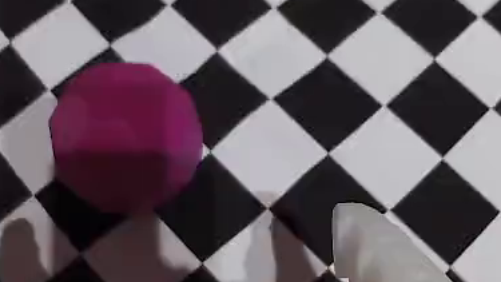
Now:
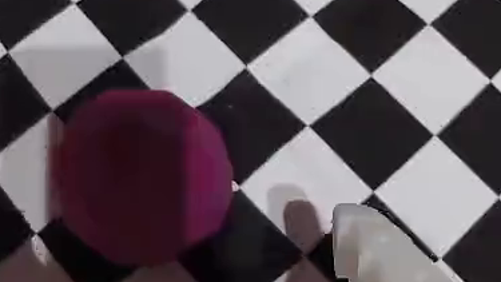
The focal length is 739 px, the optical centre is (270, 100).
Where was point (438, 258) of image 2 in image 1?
[387, 210]
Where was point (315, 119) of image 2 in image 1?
[277, 93]
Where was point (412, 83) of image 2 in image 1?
[363, 62]
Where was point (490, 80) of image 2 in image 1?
[435, 58]
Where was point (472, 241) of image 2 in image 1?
[419, 196]
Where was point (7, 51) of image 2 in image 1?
[10, 42]
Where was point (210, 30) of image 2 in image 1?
[187, 21]
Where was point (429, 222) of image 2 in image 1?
[380, 181]
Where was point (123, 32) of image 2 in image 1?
[111, 25]
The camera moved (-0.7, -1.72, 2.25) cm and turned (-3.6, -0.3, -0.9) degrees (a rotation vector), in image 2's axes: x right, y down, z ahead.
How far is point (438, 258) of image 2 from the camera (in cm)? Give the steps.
In image 1: (387, 210)
Lens distortion: too large to triangulate
Depth by eye: about 14.7 cm
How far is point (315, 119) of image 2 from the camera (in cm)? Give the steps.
In image 1: (277, 93)
Lens distortion: small
Corrected for the turn = (277, 93) rotated by (3.6, 0.3, 0.9) degrees = (281, 47)
Parallax in y = 47 - 119 = -72 px
Pixels from centre = 47 - 100 = -53 px
Depth = (focal length * move down - pixels from centre * move ahead) / parallax = (739 * (-1.72) - (-53) * 2.25) / (-72) = (-1271.08 - (-119.25)) / (-72) = -1151.83 / (-72) = 16.0 cm
